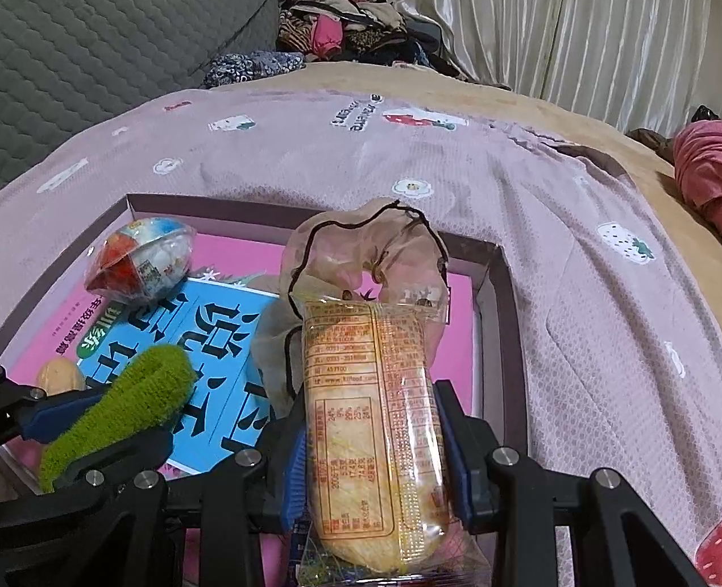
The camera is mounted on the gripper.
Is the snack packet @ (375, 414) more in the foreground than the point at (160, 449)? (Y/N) Y.
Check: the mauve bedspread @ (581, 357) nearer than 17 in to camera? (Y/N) Y.
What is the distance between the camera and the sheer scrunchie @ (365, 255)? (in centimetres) About 16.8 cm.
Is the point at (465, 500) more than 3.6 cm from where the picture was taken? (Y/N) Y.
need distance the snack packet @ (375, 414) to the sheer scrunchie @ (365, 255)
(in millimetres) About 90 mm.
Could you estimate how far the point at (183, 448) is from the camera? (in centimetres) About 13.7 cm.
